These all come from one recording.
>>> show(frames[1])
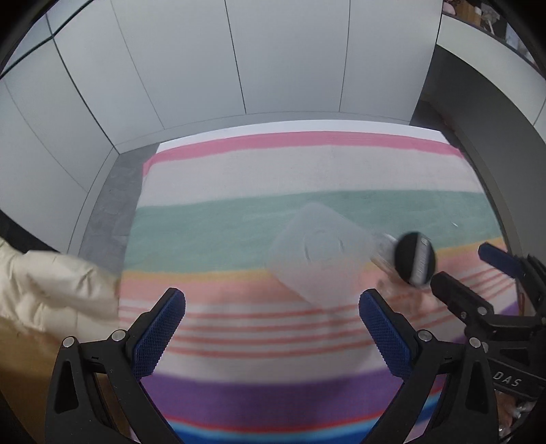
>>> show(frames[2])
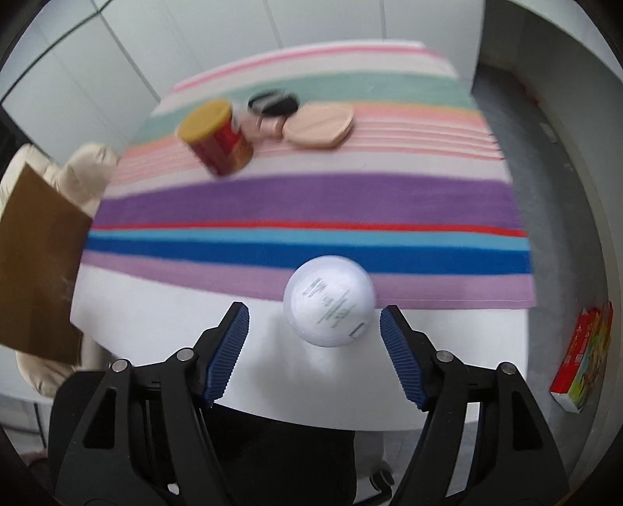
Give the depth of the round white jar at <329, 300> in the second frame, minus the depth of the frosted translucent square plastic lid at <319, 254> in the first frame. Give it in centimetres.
-3.1 cm.
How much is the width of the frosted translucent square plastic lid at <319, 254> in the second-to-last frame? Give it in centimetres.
7.4 cm.
